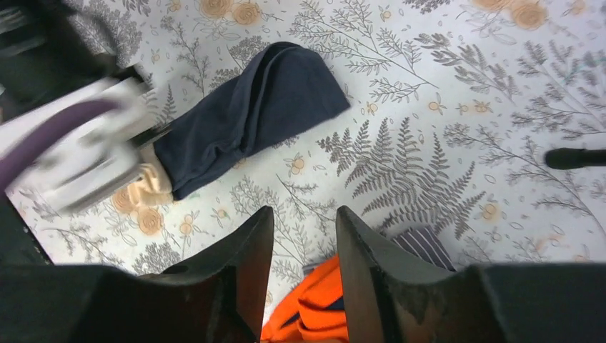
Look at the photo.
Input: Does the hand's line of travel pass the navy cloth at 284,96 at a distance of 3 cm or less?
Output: No.
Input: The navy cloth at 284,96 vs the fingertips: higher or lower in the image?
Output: The navy cloth at 284,96 is higher in the image.
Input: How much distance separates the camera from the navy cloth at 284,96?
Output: I'd say 31.0 cm.
